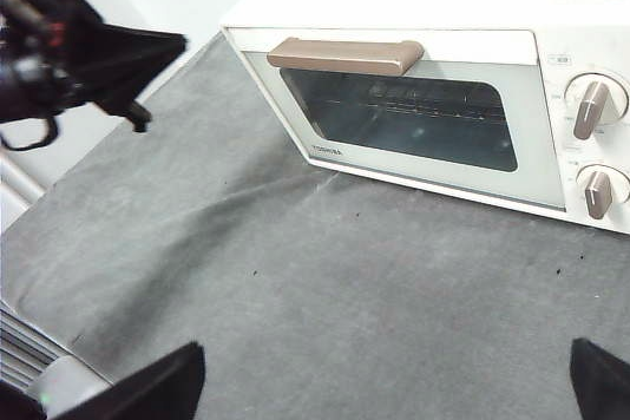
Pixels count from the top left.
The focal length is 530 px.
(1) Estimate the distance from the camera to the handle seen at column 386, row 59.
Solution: 35.2 cm
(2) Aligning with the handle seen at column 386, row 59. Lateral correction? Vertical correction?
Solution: 0.1 cm to the left; 5.0 cm up
